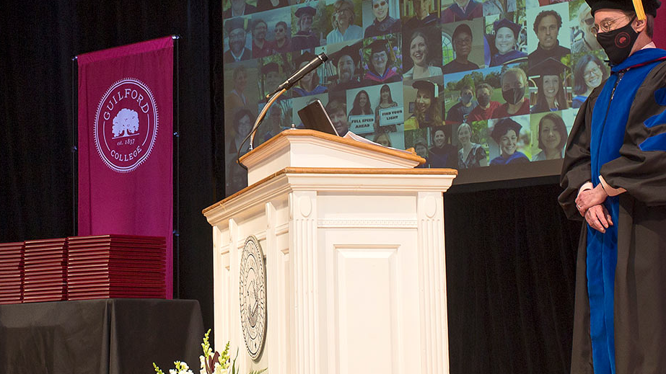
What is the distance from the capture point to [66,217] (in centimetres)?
883

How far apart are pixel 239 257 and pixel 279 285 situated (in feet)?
1.70

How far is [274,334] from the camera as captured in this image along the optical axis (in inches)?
123

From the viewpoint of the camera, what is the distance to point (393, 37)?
7.11 m

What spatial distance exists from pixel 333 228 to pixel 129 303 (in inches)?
83.8

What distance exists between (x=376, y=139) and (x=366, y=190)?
410 centimetres

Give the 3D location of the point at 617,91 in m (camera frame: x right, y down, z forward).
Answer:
(0.95, -0.32, 3.95)

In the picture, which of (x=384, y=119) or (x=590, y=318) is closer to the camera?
(x=590, y=318)

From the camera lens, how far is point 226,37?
7.98m

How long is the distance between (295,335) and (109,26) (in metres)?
6.11

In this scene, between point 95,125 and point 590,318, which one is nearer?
point 590,318

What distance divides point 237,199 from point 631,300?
4.27 feet

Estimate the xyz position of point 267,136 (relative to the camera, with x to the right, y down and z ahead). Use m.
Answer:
(-0.44, -0.34, 7.67)

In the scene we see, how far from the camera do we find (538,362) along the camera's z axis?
273 inches

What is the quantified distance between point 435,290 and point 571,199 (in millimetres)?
1182

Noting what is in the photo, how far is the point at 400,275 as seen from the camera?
3046 mm

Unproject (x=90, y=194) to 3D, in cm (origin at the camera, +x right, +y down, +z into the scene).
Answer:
(-183, 6, 857)

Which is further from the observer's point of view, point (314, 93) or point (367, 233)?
point (314, 93)

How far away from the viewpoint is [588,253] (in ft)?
13.0

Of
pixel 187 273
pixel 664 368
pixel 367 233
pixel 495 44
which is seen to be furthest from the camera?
pixel 187 273

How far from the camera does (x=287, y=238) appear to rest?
120 inches

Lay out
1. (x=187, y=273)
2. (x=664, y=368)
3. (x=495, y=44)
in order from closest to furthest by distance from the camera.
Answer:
(x=664, y=368), (x=495, y=44), (x=187, y=273)

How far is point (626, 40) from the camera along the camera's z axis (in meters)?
3.94
